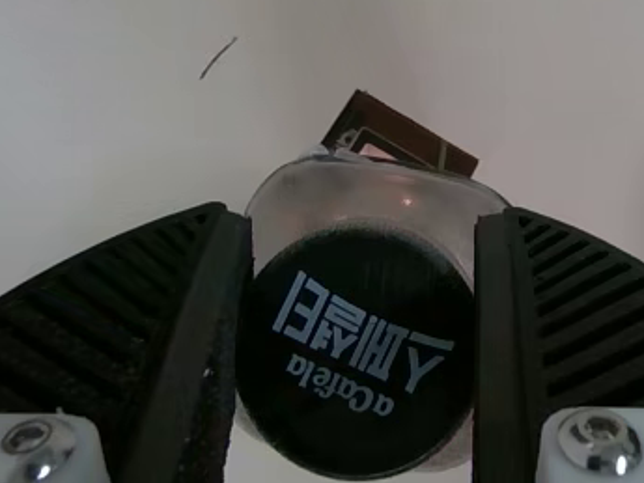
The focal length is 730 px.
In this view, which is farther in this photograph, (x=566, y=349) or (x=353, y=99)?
(x=353, y=99)

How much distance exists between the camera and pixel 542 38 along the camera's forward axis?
0.947ft

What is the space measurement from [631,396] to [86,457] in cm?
5.7

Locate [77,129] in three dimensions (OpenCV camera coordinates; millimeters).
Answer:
(-99, -46, 309)

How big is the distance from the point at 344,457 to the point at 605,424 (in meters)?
0.056

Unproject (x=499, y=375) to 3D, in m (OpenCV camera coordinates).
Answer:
(0.021, 0.016, 0.087)

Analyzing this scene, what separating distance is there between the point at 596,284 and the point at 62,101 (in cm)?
26.2

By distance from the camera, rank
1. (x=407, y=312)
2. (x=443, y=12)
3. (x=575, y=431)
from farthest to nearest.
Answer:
(x=443, y=12) → (x=407, y=312) → (x=575, y=431)

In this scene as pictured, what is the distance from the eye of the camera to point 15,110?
311 millimetres

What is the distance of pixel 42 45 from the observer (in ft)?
1.017

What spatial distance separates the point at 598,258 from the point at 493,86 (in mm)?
199

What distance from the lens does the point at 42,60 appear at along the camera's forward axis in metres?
0.310

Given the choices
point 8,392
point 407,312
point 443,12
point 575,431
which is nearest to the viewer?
point 575,431

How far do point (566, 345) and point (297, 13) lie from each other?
0.239 metres

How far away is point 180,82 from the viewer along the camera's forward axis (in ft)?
0.999

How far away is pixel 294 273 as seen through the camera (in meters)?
0.117

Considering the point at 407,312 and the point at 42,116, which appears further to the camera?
the point at 42,116

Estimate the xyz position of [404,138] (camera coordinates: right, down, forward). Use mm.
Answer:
(34, -42, 295)

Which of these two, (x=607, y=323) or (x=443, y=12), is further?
(x=443, y=12)

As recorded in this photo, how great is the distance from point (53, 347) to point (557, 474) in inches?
2.39

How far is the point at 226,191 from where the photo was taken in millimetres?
303

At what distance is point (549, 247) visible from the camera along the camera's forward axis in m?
0.110

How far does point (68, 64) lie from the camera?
1.014 feet
